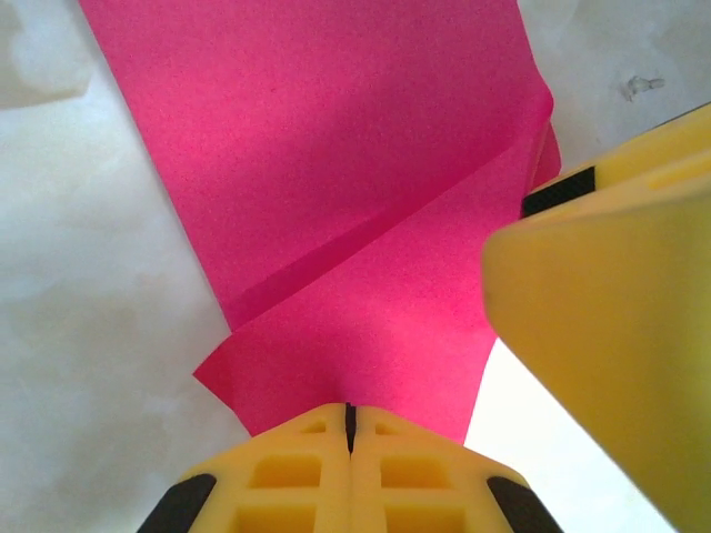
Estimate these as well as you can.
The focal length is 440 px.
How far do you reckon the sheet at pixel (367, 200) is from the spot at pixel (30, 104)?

2.8 inches

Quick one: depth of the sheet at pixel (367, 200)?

4.1 inches

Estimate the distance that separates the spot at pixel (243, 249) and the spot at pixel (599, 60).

4.1 inches

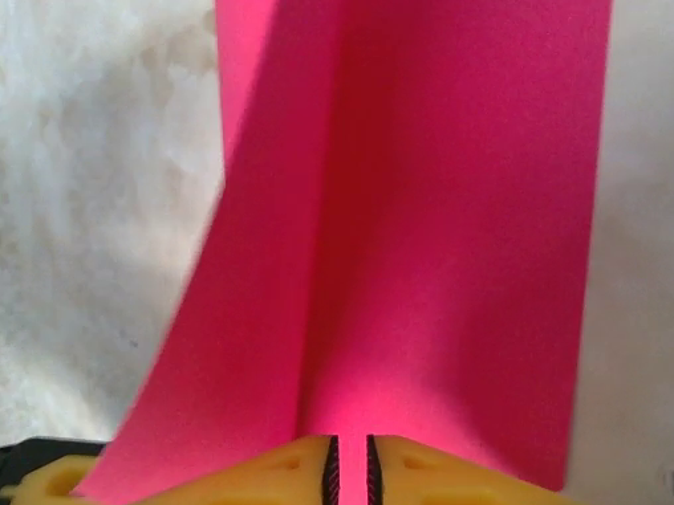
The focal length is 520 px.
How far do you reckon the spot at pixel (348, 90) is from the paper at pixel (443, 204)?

1.2 inches

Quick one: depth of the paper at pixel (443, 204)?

3.7 inches

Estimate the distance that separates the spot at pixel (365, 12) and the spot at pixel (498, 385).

2.9 inches

